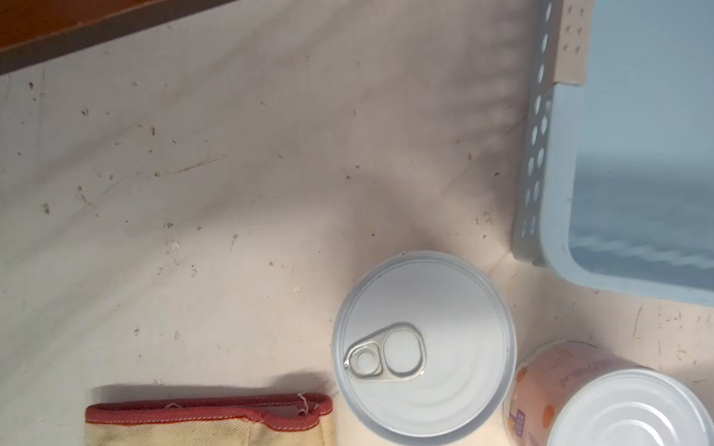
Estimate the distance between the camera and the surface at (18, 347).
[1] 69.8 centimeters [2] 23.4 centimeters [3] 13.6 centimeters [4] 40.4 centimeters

[2]

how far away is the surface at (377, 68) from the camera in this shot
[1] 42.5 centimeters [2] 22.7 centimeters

[2]

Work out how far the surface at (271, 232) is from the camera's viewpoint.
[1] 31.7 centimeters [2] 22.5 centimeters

[2]

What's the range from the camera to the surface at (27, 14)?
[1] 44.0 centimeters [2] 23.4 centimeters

[2]

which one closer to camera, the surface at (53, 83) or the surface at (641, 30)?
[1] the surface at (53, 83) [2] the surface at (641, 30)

[2]

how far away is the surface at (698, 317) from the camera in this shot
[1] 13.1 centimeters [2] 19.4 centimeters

[2]

